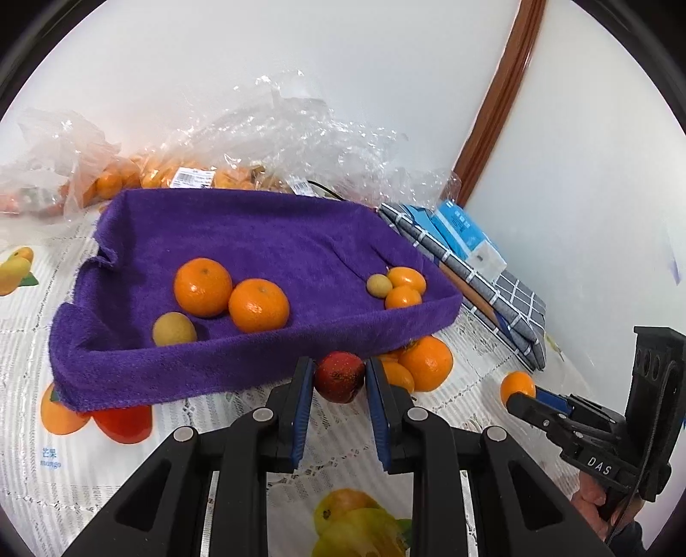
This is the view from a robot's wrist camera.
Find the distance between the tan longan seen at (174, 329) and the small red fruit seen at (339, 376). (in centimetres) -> 9.4 centimetres
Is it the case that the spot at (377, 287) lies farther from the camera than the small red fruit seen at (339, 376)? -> yes
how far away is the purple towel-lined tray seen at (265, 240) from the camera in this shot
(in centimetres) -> 26.8 centimetres
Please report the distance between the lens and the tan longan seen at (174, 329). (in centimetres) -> 12.5 centimetres
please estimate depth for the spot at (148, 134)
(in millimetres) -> 269 millimetres
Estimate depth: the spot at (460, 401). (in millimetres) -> 198 millimetres
